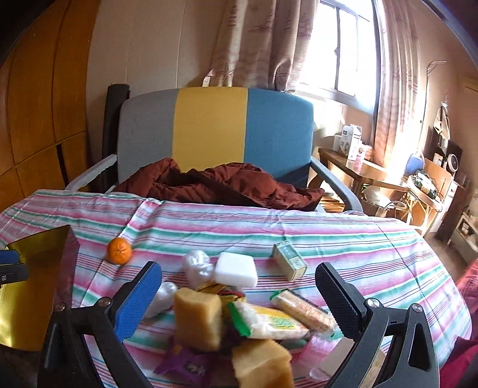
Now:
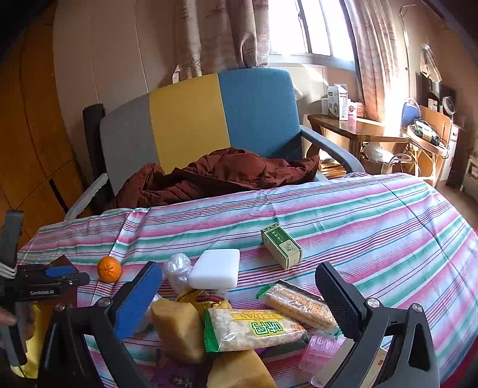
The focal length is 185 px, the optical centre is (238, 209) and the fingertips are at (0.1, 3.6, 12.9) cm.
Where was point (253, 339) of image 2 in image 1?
[272, 330]
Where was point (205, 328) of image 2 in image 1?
[233, 317]
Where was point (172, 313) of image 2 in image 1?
[200, 301]
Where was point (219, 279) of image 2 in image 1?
[242, 277]
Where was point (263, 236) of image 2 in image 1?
[275, 249]
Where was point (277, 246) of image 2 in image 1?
[287, 260]
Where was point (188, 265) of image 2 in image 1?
[207, 262]
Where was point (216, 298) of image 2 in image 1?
[239, 293]
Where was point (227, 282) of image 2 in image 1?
[249, 281]
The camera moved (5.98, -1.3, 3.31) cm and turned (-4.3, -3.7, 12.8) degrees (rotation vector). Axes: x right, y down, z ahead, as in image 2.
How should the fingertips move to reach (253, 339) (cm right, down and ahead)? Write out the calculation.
Match in image 1: (272, 330)
Lens distortion: too large to triangulate
Depth ≈ 13.4 cm
Right of the camera ≈ 1.4 cm
Down from the camera ≈ 11.6 cm
Offset = (right, down, depth) − fingertips = (1.4, 11.6, 13.4) − (0.1, 3.6, 12.9) = (1.3, 8.0, 0.5) cm
Would the fingertips close on that exact spot? no
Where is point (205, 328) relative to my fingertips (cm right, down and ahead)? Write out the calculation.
Match in image 1: (233, 317)
Lens distortion: too large to triangulate
Depth ≈ 14.3 cm
Right of the camera ≈ -3.0 cm
Down from the camera ≈ 11.1 cm
Offset = (right, down, depth) − fingertips = (-3.0, 11.1, 14.3) − (0.1, 3.6, 12.9) = (-3.1, 7.5, 1.4) cm
Would the fingertips close on that exact spot? no
